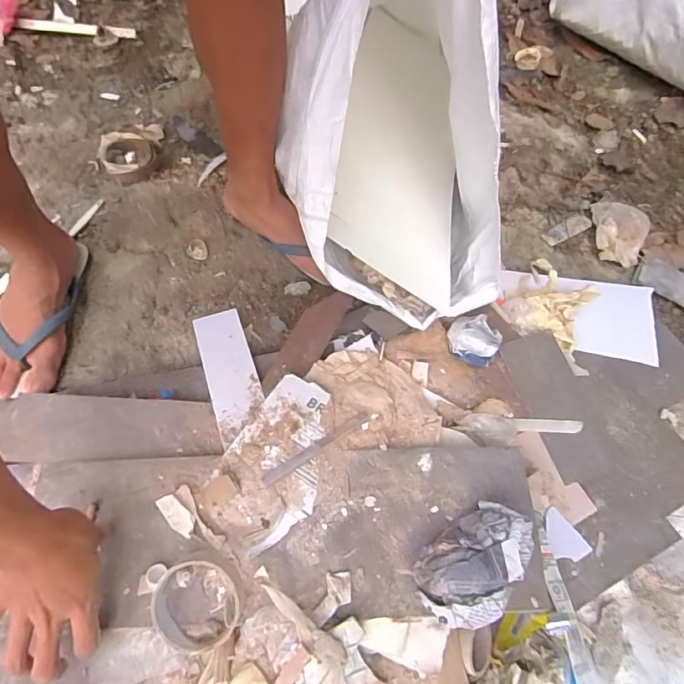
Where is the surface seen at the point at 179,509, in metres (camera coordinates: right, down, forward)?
(-0.177, 0.182, 0.528)

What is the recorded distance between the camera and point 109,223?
0.778 metres

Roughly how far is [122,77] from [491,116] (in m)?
0.875

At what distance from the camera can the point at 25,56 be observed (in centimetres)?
98.0

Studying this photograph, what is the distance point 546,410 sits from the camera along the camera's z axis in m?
0.629

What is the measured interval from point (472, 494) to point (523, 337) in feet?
0.812

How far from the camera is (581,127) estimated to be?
3.174 ft

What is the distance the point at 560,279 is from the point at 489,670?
1.753 feet

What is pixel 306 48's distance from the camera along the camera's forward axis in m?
0.528

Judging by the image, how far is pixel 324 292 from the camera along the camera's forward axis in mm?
739

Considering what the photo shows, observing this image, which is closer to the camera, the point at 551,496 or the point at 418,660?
the point at 418,660

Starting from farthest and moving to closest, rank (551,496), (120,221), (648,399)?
1. (120,221)
2. (648,399)
3. (551,496)

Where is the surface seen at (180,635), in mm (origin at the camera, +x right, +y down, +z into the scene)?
(-159, 288, 483)

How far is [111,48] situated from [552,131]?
96.5 centimetres

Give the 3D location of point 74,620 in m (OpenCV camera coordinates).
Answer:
(-0.237, 0.246, 0.435)

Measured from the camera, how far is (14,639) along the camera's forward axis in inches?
16.55

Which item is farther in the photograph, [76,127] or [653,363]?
[76,127]

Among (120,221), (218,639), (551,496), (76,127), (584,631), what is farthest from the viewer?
(76,127)

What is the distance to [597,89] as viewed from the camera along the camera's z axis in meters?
1.055

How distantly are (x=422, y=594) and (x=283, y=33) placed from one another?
23.87 inches

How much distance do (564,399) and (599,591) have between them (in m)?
0.226

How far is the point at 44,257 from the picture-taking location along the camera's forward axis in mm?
623

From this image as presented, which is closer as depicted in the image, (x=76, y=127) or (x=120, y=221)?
(x=120, y=221)
